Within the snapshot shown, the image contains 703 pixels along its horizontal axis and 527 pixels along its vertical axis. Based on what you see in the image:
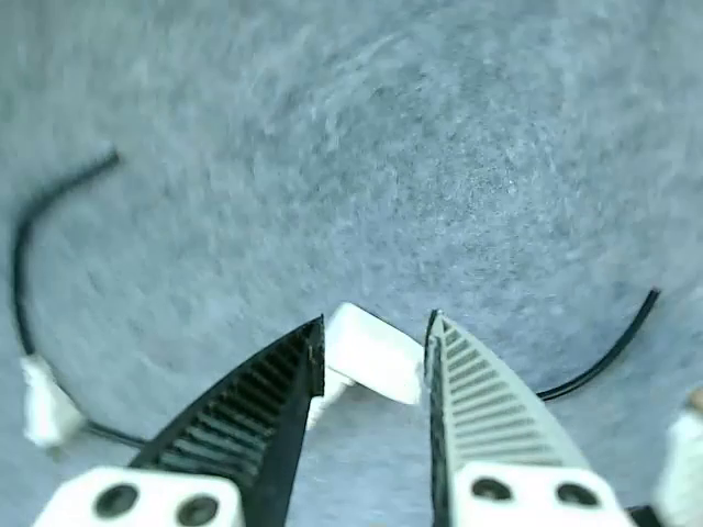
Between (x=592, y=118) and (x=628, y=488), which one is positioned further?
(x=628, y=488)

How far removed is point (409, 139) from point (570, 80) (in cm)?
6.9

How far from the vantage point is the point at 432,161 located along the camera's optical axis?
0.681 ft

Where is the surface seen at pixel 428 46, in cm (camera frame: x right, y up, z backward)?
(3.0, 8.6, -19.5)

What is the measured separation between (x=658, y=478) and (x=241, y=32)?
11.32 inches

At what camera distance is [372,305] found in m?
0.225

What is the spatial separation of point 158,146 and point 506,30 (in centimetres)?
14.8

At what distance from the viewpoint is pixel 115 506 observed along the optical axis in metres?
0.071

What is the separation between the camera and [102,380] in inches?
9.42

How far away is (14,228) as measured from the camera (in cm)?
21.8

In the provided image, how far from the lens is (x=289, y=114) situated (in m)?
0.201

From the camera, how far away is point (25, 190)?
21.2cm

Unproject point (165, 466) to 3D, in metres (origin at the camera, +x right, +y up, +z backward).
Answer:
(-0.030, -0.033, -0.081)

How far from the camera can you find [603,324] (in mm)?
231

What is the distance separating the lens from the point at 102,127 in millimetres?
204

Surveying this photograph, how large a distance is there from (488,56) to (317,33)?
68mm

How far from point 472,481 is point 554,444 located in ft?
0.064

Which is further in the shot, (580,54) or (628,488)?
(628,488)

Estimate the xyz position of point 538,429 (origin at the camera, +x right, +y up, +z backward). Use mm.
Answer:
(33, -29, -88)

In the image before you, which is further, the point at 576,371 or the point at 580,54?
the point at 576,371

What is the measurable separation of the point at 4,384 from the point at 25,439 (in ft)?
0.106
